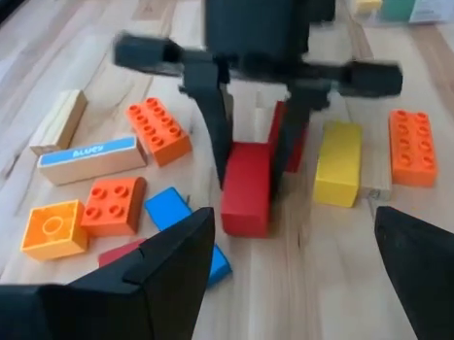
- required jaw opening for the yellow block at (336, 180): 3 centimetres
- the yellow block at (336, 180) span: 7 centimetres
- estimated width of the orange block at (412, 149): 3 centimetres
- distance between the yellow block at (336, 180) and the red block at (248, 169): 6 centimetres
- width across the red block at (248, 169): 3 centimetres
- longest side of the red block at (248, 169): 7 centimetres
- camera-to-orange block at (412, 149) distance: 24 centimetres
